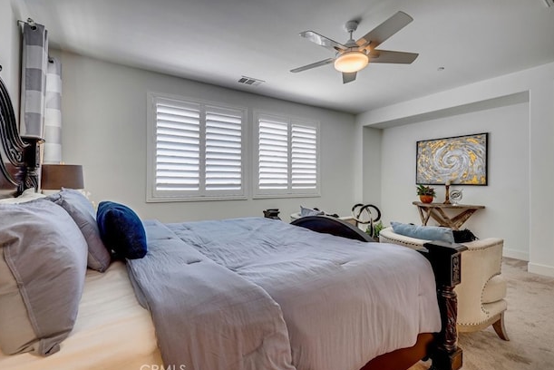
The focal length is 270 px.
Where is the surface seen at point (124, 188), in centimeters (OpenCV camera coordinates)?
(-204, 4, 360)

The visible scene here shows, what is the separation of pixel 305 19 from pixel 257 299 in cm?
258

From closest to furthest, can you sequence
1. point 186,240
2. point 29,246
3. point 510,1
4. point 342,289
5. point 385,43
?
point 29,246
point 342,289
point 186,240
point 510,1
point 385,43

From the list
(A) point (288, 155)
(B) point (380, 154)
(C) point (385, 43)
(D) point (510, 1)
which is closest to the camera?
(D) point (510, 1)

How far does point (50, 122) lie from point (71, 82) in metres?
0.74

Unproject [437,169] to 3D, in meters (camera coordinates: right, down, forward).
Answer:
(3.07, -0.30, 5.12)

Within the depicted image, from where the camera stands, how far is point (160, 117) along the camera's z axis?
3.81 metres

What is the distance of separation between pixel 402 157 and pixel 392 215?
1.29 m

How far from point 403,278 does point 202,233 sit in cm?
147

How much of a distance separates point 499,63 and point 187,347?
4.58m

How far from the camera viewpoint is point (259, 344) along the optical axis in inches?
35.1

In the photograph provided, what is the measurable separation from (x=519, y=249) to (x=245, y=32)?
16.6 ft

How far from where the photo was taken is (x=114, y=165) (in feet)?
11.6

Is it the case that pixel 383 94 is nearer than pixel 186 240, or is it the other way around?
pixel 186 240

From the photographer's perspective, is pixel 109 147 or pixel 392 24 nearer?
pixel 392 24

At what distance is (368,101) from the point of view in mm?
5099

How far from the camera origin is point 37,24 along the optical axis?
2410mm

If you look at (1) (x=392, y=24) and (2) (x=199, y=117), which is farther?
(2) (x=199, y=117)

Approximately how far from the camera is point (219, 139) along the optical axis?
4.28 m

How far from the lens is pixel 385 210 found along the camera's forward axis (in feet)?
20.0

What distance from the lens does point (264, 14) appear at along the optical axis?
2.50 meters

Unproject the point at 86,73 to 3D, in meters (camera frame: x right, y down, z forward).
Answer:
(-2.36, -1.38, 3.33)

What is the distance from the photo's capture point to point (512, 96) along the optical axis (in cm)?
389
